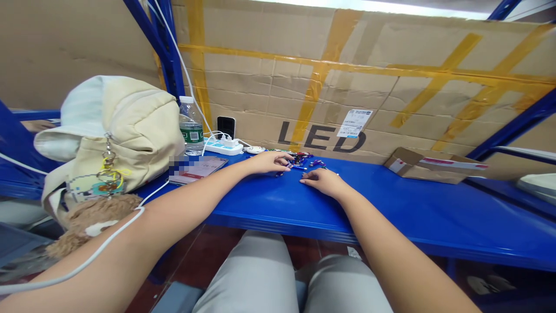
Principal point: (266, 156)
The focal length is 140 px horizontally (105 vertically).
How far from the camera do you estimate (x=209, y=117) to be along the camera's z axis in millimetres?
528

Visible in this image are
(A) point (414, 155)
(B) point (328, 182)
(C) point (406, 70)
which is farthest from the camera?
(A) point (414, 155)

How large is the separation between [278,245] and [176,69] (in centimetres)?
81.6

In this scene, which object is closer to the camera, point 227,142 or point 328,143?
point 227,142

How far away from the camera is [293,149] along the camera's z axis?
585mm

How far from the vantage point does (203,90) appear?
1.538ft

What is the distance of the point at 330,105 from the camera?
18.29 inches

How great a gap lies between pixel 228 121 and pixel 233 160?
229 mm

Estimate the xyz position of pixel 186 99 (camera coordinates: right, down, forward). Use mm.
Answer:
(-214, -203, 366)

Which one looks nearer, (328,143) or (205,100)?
(205,100)

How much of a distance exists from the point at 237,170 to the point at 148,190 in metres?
0.184

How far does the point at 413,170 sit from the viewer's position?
0.476m

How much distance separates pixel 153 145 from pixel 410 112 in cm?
70.6

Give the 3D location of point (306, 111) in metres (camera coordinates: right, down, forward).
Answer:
(0.140, -0.211, 0.485)

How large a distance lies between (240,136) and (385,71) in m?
0.534

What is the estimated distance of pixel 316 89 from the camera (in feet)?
1.425

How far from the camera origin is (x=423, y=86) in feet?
1.300

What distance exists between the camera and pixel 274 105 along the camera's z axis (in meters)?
0.485

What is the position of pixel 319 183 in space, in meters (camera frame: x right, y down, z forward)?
(0.123, 0.083, 0.322)

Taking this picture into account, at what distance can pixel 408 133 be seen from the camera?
0.499 metres

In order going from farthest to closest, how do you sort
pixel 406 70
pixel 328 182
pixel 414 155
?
1. pixel 414 155
2. pixel 406 70
3. pixel 328 182

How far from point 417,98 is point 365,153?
10.43 inches

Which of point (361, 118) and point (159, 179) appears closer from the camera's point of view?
point (159, 179)
